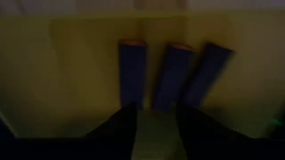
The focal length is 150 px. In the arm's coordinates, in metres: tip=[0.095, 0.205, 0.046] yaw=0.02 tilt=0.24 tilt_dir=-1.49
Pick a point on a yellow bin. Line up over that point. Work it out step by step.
Yellow bin: at (67, 66)
Where the gripper would land: (153, 71)
Error right in the image ≈ -0.088 m
Error up in the image ≈ 0.006 m
Image right, in the arm's axes = (cos(yaw), sin(yaw)) = (cos(0.02), sin(0.02)) = (1.000, 0.020)
Image up, in the arm's axes = (-sin(yaw), cos(yaw)) = (-0.020, 1.000)
Move = error right × image right + error up × image up = -0.088 × (1.000, 0.020) + 0.006 × (-0.020, 1.000) = (-0.088, 0.004) m
Goal = tip + move = (0.095, 0.205) + (-0.088, 0.004) = (0.007, 0.209) m
Distance to move = √((-0.088)² + 0.004²) = 0.088 m
Lined up already (within 0.02 m)? 0.088 ≥ 0.02, so no
